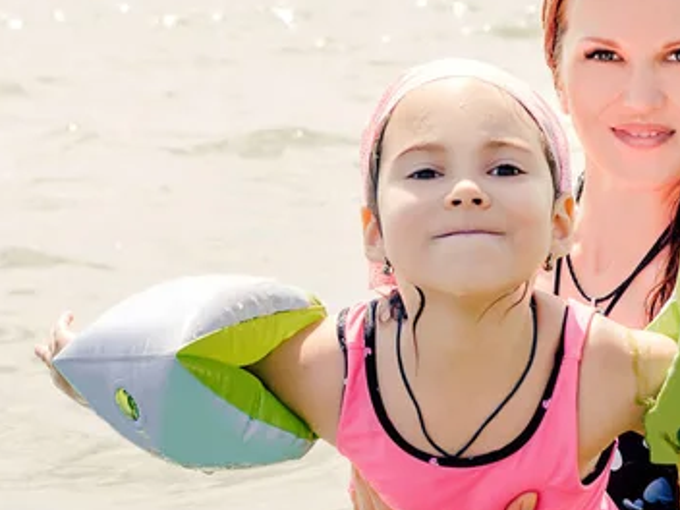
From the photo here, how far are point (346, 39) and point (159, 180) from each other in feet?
47.6

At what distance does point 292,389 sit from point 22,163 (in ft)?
27.8

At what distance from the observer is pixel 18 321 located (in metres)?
6.51

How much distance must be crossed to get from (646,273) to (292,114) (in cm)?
1003

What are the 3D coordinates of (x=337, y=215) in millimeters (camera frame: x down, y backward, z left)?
(-212, -8474, 16)

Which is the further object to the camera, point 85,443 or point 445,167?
point 85,443

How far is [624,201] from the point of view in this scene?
3028mm

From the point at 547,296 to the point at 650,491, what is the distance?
2.19ft

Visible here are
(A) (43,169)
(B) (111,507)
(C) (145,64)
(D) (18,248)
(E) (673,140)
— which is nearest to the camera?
(E) (673,140)

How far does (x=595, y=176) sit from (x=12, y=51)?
839 inches

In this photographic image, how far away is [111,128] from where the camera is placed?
1251 centimetres

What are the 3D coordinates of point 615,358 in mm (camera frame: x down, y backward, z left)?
(153, -2350, -407)

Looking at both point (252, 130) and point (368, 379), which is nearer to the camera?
point (368, 379)

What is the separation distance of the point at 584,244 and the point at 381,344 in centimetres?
84

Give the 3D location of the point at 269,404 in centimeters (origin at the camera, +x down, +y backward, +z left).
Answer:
(23, -242, 11)

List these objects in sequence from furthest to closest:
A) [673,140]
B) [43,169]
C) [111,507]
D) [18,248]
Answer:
1. [43,169]
2. [18,248]
3. [111,507]
4. [673,140]

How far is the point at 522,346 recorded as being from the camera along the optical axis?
7.68ft

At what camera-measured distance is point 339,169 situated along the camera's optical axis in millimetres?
10067

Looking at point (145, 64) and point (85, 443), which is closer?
point (85, 443)

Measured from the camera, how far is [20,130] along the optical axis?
40.9 ft

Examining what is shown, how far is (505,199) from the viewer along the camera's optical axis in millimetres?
2190

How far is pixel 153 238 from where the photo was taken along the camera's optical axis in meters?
7.99

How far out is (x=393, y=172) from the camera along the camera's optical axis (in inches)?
88.7
